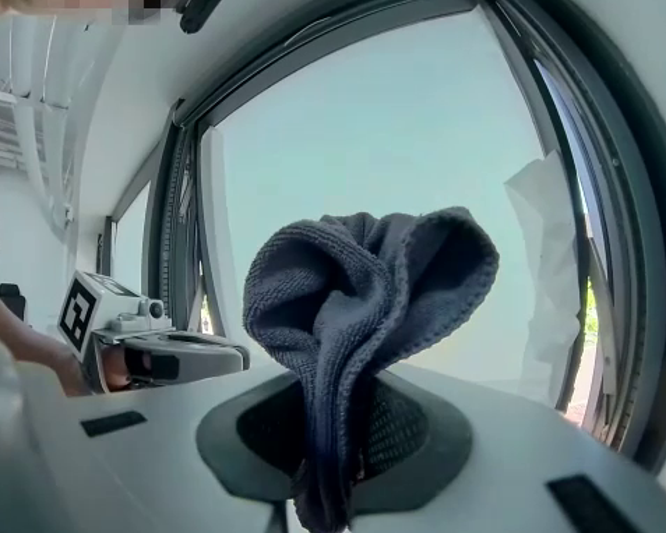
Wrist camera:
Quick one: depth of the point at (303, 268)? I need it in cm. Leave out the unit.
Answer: 8.3
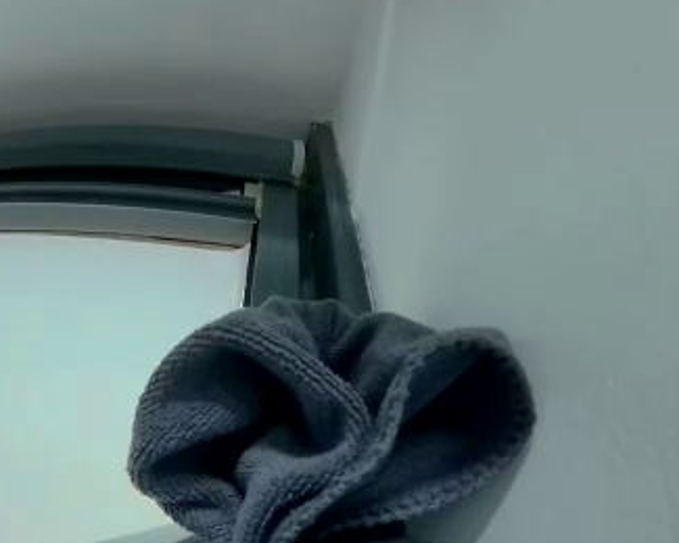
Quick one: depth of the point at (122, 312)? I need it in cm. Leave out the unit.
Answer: 27.7
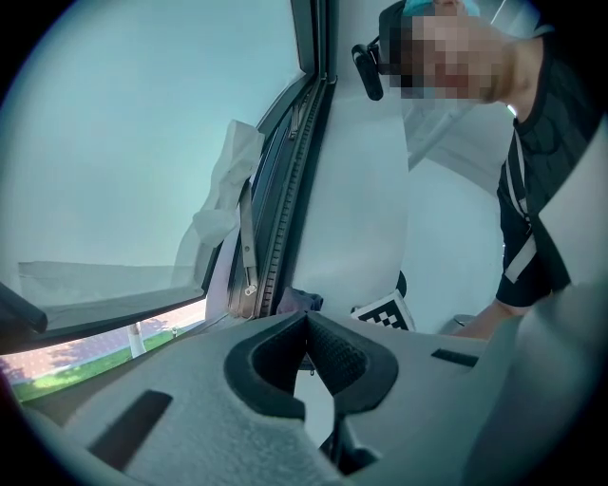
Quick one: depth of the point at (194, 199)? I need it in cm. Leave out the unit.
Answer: 22.6
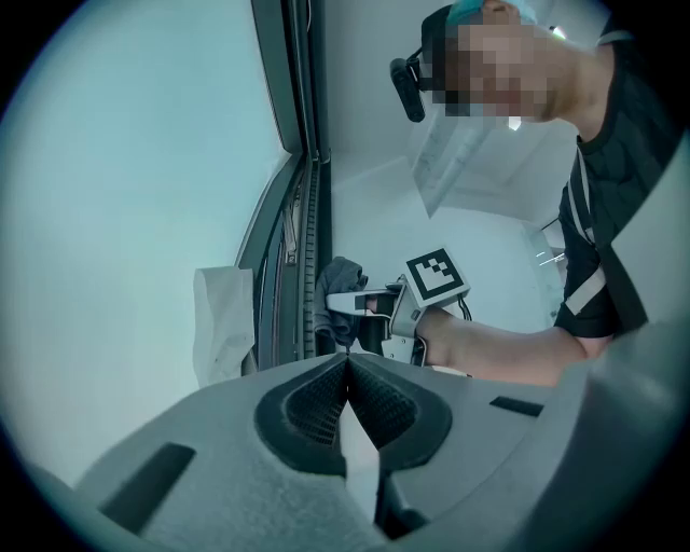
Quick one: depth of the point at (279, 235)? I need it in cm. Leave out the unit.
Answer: 33.1
